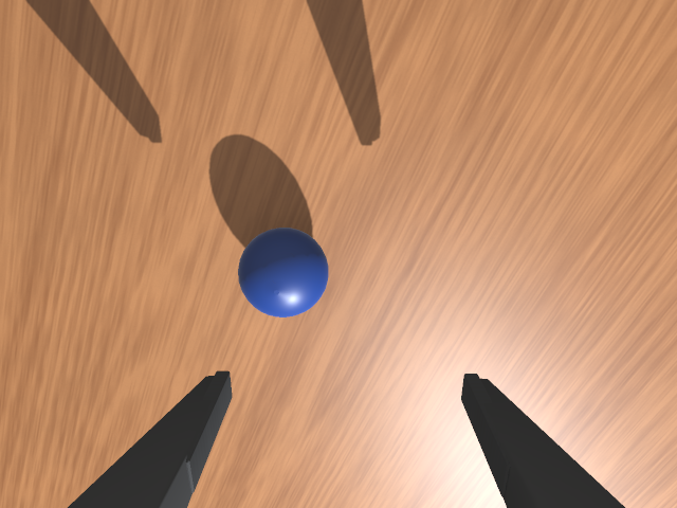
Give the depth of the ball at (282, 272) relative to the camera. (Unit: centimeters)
16.6
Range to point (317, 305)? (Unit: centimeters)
21.7
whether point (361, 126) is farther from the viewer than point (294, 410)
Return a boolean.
false
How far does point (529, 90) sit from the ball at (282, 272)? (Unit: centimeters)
13.7
